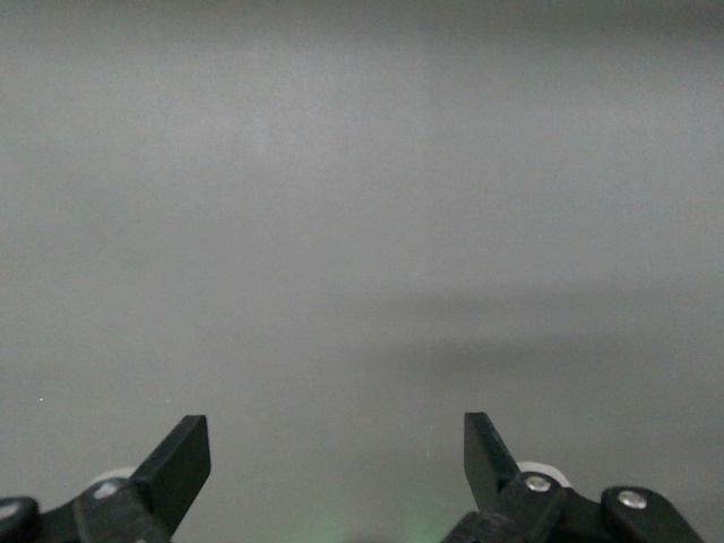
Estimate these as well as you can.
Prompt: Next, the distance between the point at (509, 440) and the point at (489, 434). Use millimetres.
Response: They're about 570 millimetres apart.

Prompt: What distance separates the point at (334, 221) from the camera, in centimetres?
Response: About 58.0 centimetres from the camera.

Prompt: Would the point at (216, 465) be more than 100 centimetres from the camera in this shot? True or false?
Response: False.

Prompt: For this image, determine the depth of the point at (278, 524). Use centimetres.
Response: Approximately 66.9 centimetres.

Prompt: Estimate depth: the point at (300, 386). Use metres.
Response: Close to 0.625 metres.

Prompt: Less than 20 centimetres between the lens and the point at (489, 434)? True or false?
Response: True.

